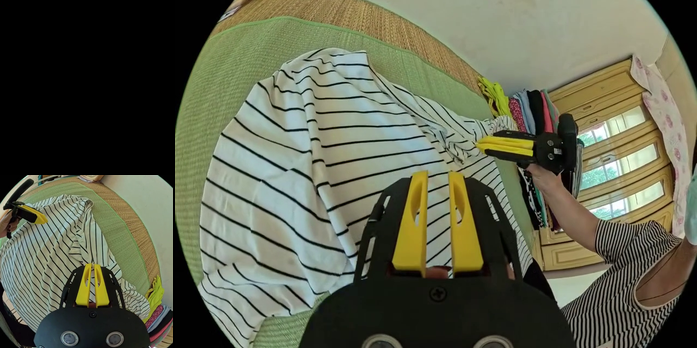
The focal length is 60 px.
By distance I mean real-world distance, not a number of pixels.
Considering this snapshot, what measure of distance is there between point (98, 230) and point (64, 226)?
0.423 ft

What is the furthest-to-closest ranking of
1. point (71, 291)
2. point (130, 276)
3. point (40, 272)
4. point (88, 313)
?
point (130, 276)
point (40, 272)
point (71, 291)
point (88, 313)

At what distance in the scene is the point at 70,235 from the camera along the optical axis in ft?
0.688

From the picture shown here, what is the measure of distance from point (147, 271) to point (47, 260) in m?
0.504

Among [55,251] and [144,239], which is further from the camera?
[144,239]

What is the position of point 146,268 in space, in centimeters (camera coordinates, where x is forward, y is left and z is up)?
(25.9, -35.3, -3.5)

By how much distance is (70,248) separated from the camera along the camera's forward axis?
0.203 meters

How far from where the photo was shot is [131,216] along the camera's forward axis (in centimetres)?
28.5

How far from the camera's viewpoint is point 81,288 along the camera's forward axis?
7.2 cm

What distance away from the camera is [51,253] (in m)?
0.189

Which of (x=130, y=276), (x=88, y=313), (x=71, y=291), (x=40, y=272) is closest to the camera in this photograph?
(x=88, y=313)

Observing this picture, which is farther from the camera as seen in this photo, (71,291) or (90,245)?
(90,245)

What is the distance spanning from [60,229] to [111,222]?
224 mm

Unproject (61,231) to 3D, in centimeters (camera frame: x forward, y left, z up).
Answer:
(20.6, 9.4, 10.9)

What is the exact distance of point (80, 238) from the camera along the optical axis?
208 millimetres

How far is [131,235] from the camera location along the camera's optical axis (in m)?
0.260

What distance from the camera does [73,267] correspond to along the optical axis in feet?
0.647

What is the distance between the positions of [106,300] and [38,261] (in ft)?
0.728

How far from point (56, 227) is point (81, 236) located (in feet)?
0.349

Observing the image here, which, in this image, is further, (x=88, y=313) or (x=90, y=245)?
(x=90, y=245)

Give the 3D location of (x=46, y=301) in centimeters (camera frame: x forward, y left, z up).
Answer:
(16.4, 14.2, -13.3)

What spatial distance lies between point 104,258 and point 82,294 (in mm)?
163

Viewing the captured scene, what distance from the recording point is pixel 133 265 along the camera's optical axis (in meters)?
0.244
